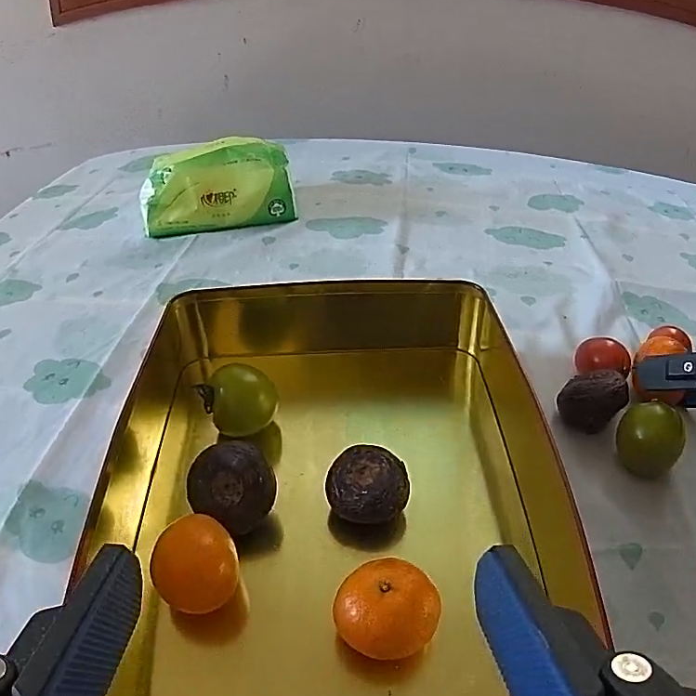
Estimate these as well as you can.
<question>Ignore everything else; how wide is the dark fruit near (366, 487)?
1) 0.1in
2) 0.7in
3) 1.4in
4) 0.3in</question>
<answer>3) 1.4in</answer>
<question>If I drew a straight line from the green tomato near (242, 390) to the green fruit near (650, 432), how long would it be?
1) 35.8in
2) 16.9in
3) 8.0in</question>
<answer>3) 8.0in</answer>
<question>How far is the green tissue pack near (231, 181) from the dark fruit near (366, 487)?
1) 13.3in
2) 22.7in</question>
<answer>1) 13.3in</answer>
